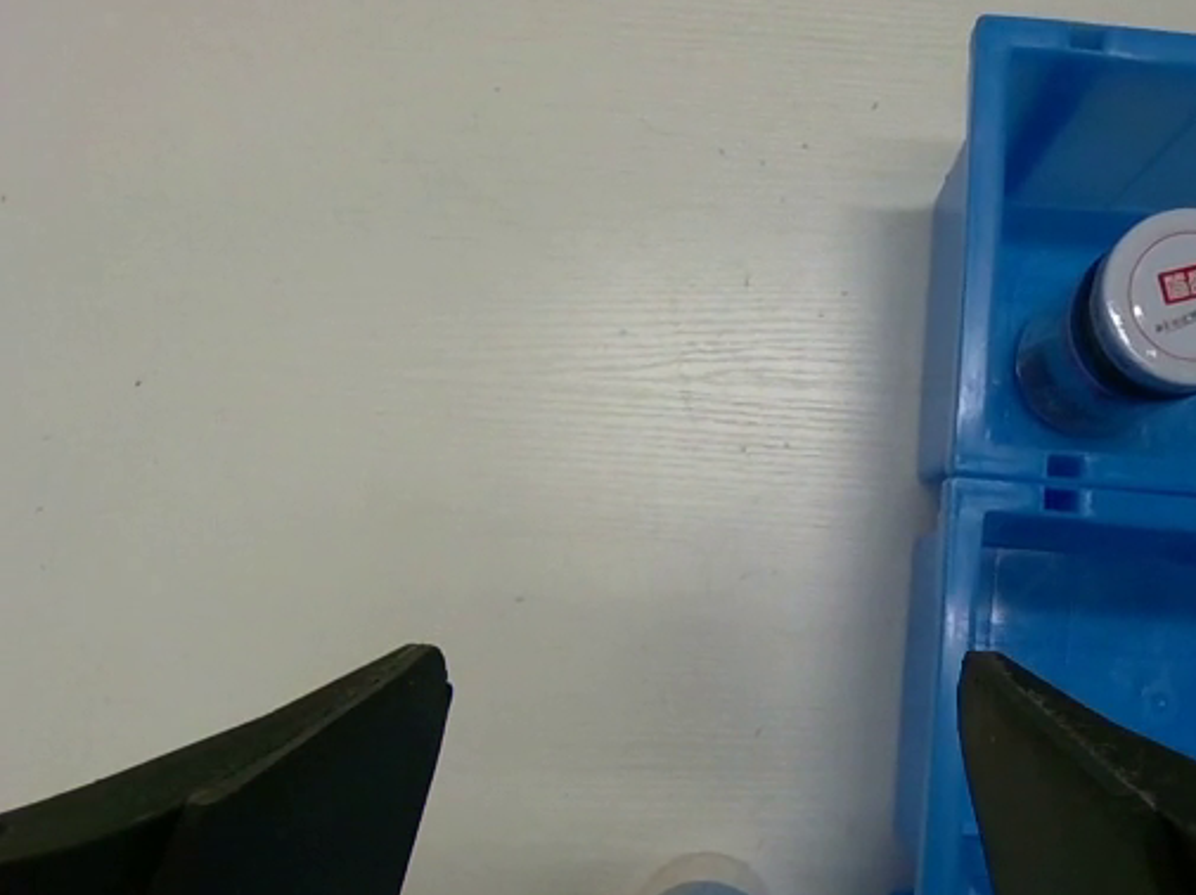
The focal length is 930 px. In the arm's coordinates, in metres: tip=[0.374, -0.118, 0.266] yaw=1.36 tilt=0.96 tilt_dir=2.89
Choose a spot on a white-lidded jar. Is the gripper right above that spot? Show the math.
White-lidded jar: pixel (1171, 313)
Going straight down, the gripper lands at: (691, 649)
Offset right in the picture ≈ 0.159 m
Offset up in the picture ≈ 0.113 m
Picture right, in the arm's axes = (cos(yaw), sin(yaw)) = (cos(1.36), sin(1.36)) = (0.209, 0.978)
Picture up, in the arm's axes = (-sin(yaw), cos(yaw)) = (-0.978, 0.209)
Move = offset right · picture right + offset up · picture up = 0.159 · (0.209, 0.978) + 0.113 · (-0.978, 0.209) = (-0.077, 0.179) m
New position = tip + move = (0.374, -0.118) + (-0.077, 0.179) = (0.297, 0.061) m
Length of the move = √((-0.077)² + 0.179²) = 0.195 m
Lined up (within 0.02 m)? 0.195 ≥ 0.02, so no
